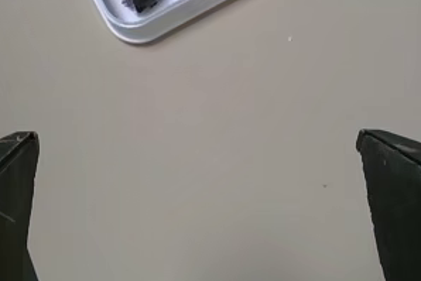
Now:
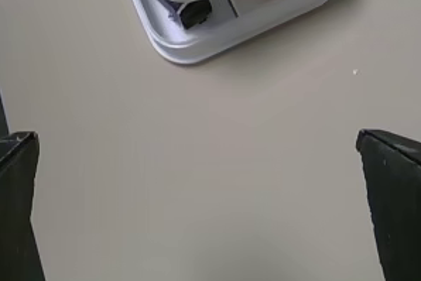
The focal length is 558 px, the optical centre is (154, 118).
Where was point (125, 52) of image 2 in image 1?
[85, 41]
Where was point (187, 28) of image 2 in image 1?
[139, 12]
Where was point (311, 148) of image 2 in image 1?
[262, 112]
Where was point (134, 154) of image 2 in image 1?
[102, 132]
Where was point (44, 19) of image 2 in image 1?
[6, 15]
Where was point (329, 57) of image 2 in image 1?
[272, 29]
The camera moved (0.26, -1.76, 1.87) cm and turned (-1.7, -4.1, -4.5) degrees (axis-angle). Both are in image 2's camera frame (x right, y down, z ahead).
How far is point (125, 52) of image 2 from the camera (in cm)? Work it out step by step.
In image 1: (85, 41)
Lens distortion: small
Corrected for the turn = (85, 41) rotated by (1.7, 4.1, 4.5) degrees = (132, 21)
Parallax in y = 21 - 52 = -31 px
Pixels from centre = 21 - 118 = -97 px
Depth = (focal length * move down - pixels from centre * move ahead) / parallax = (558 * (-1.76) - (-97) * 1.87) / (-31) = (-982.08 - (-181.39)) / (-31) = -800.69 / (-31) = 25.8 cm
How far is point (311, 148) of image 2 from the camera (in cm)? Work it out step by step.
In image 1: (262, 112)
Lens distortion: small
Corrected for the turn = (262, 112) rotated by (1.7, 4.1, 4.5) degrees = (305, 105)
Parallax in y = 105 - 148 = -43 px
Pixels from centre = 105 - 118 = -13 px
Depth = (focal length * move down - pixels from centre * move ahead) / parallax = (558 * (-1.76) - (-13) * 1.87) / (-43) = (-982.08 - (-24.31)) / (-43) = -957.77 / (-43) = 22.3 cm
